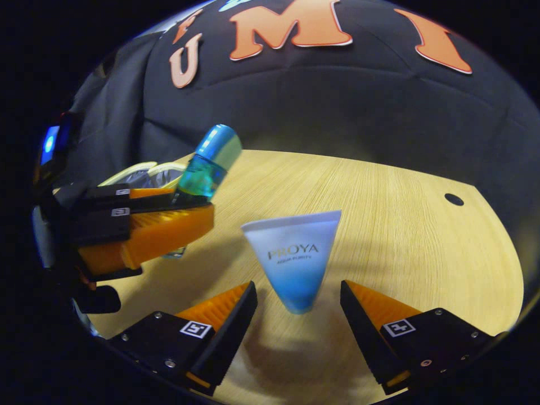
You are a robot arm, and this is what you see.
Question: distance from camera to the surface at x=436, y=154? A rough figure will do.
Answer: Approx. 0.29 m.

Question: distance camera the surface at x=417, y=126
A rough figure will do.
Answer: Approx. 0.28 m.

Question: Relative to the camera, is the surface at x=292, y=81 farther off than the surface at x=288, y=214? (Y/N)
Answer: Y.

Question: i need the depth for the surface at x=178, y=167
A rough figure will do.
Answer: Approx. 0.39 m.

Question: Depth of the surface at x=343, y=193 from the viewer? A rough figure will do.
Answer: Approx. 0.31 m.

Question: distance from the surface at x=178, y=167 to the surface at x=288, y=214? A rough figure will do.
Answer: Approx. 0.29 m.

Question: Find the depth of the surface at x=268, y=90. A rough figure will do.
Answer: Approx. 0.41 m.

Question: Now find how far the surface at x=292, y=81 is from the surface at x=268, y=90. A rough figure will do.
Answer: Approx. 0.08 m.

